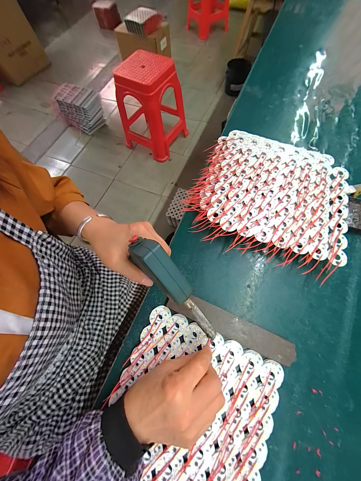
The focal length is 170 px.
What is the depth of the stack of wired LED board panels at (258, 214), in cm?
34.5
